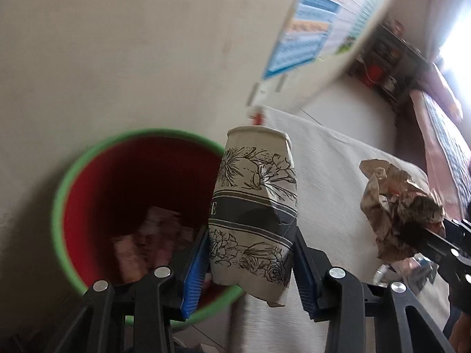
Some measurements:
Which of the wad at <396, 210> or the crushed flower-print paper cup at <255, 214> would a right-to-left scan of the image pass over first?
the wad

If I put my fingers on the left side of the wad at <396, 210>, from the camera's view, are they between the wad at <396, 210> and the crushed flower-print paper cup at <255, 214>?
yes

